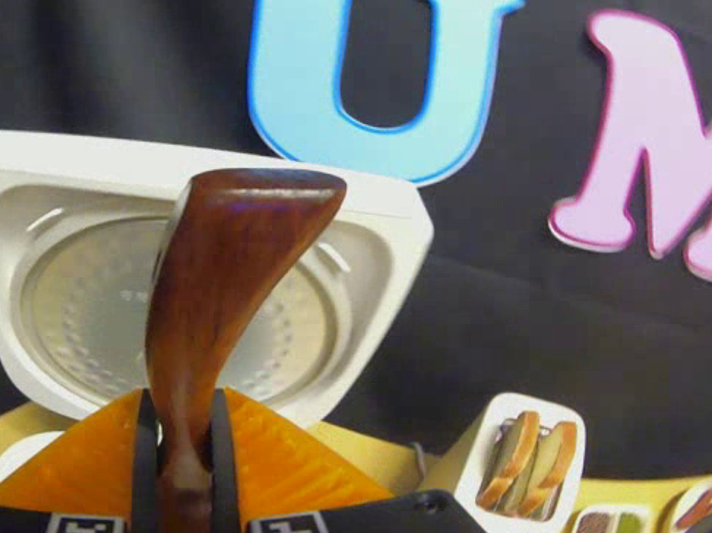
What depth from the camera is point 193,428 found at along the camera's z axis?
11.5 cm

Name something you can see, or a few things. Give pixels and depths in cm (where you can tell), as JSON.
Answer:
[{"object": "lid", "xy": [62, 289]}, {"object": "handle", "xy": [217, 304], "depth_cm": 9.5}]

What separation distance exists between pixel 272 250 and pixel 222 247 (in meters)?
0.010

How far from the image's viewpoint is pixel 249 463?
0.340ft

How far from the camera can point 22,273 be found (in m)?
0.197

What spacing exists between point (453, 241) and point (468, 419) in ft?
1.070

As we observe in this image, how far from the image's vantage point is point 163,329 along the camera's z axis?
0.097m

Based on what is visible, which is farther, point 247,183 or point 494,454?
point 494,454

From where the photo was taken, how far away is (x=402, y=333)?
64.8cm

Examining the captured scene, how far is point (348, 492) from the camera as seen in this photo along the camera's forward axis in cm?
9.4

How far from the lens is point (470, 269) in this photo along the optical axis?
58.8 cm

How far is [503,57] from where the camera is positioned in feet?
1.603

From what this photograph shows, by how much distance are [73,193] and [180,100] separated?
1.435ft

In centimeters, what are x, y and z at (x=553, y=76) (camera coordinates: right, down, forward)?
(25.6, -22.6, 47.8)

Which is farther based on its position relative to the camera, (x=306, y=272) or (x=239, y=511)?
(x=306, y=272)

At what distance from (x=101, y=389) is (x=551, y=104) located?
551 mm

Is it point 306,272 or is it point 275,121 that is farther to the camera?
point 275,121

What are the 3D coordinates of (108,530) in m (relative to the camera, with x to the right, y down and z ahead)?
(-0.037, 0.058, 0.064)
